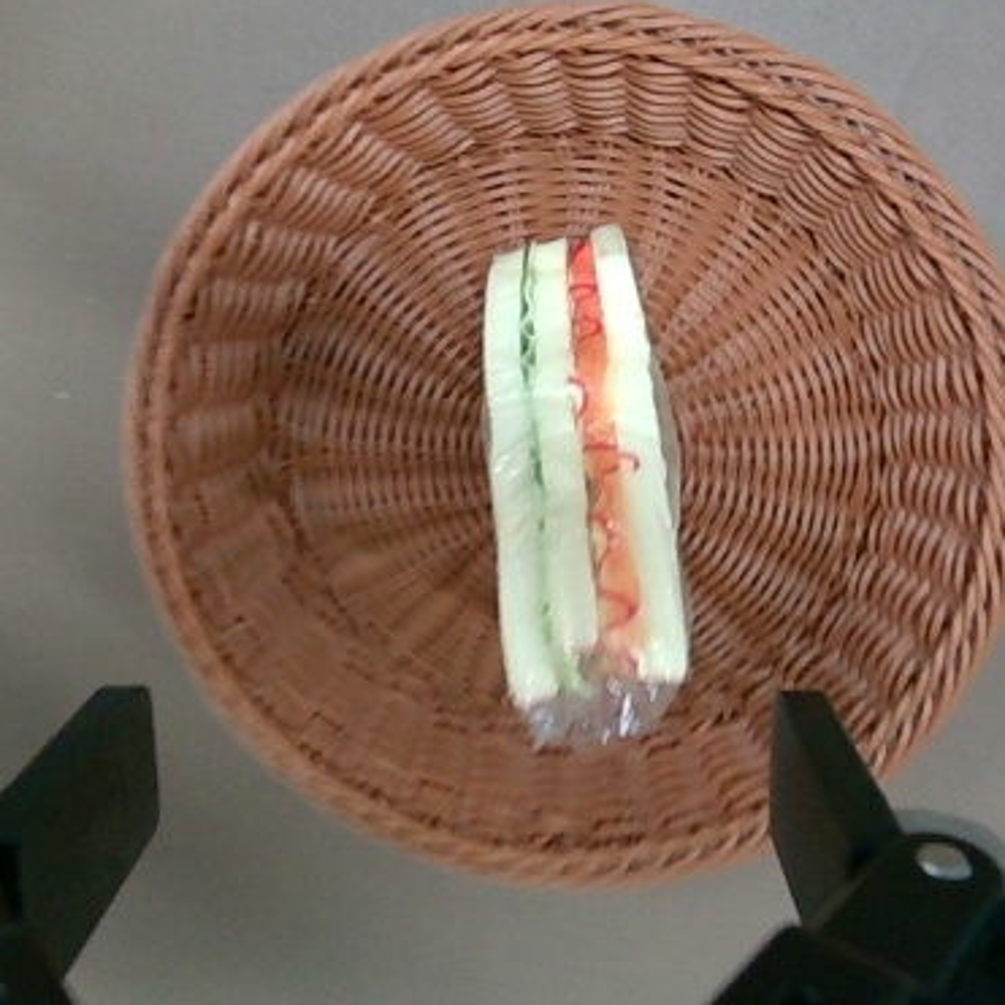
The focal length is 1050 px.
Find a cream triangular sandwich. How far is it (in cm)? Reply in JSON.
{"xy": [586, 491], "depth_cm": 29.1}
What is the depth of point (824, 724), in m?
0.133
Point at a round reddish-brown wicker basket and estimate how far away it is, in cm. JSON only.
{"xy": [865, 288], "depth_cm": 35.8}
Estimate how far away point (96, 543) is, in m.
0.404
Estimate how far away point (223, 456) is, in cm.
36.8
